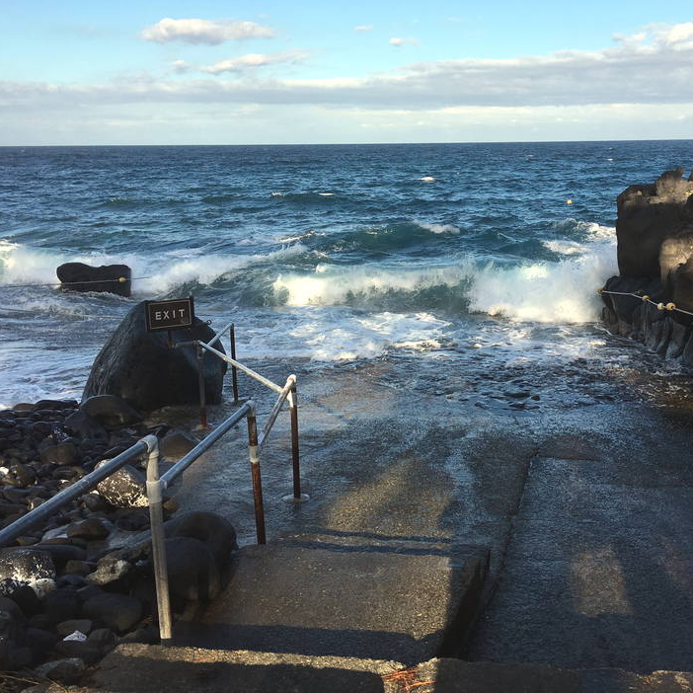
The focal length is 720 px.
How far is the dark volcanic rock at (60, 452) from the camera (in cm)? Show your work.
Endpoints: (40, 452), (79, 452)
Physical span ≈ 40.0 cm
Apparent span = 79 − 40 = 39 px
Depth = focal length × physical span / apparent span = 720 × 40.0 / 39 = 738.5 cm
